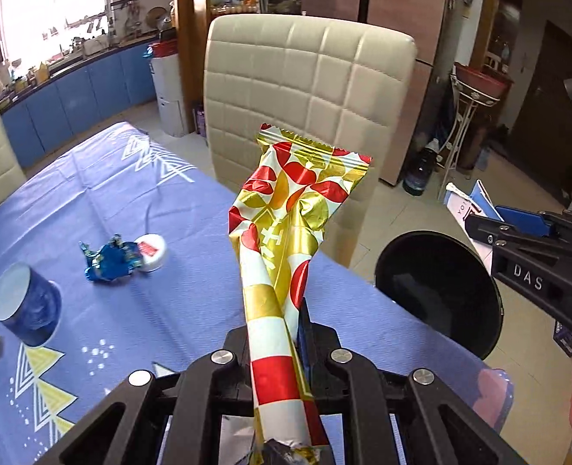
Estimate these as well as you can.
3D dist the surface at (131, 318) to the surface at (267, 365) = 7.6 in
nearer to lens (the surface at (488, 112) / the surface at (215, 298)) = the surface at (215, 298)
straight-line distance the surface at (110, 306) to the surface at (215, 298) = 4.2 in
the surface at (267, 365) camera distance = 2.7 in
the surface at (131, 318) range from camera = 8.0 in
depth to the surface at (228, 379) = 2.8 in
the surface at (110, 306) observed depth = 8.2 in
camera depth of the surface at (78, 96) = 72.6 in
